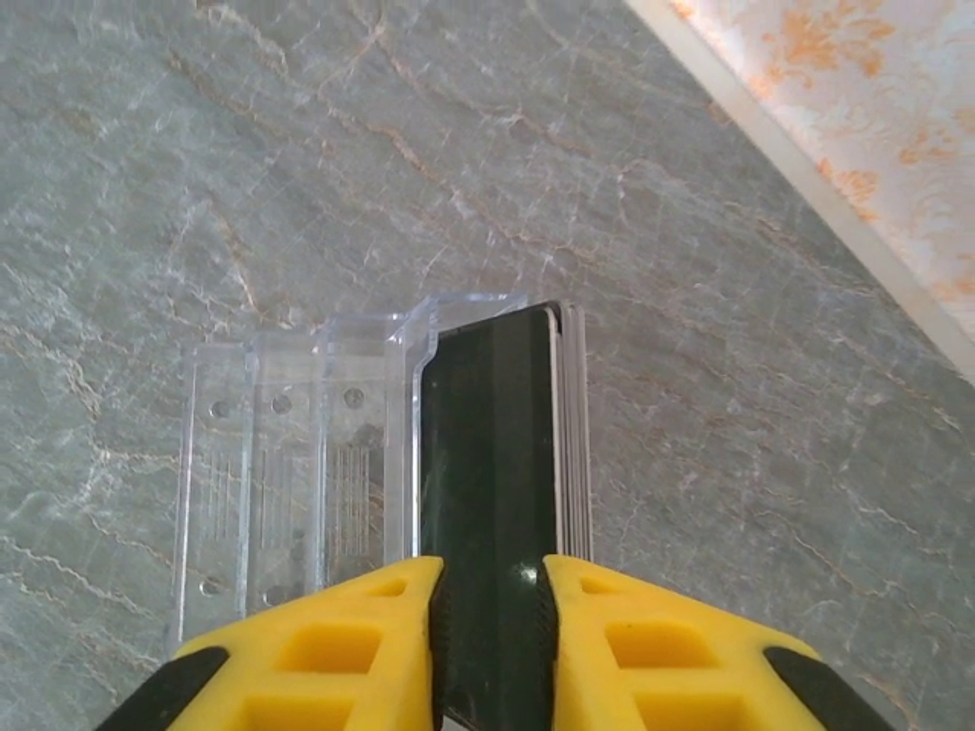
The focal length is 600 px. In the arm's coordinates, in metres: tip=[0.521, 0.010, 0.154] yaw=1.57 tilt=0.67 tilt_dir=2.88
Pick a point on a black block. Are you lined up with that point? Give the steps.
Black block: pixel (488, 442)
Where the gripper would land if lowered vertically: (466, 558)
Offset right in the image: about 0.004 m
Offset up in the image: about 0.024 m
Image right, in the arm's axes = (cos(yaw), sin(yaw)) = (cos(1.57), sin(1.57)) = (0.001, 1.000)
Image up, in the arm's axes = (-sin(yaw), cos(yaw)) = (-1.000, 0.001)
Move = offset right * image right + offset up * image up = 0.004 * (0.001, 1.000) + 0.024 * (-1.000, 0.001) = (-0.024, 0.004) m
Target = tip + move = (0.521, 0.010) + (-0.024, 0.004) = (0.497, 0.014) m
Distance to move = sqrt((-0.024)^2 + 0.004^2) = 0.024 m
Lined up (within 0.02 m)? 0.024 >= 0.02, so no
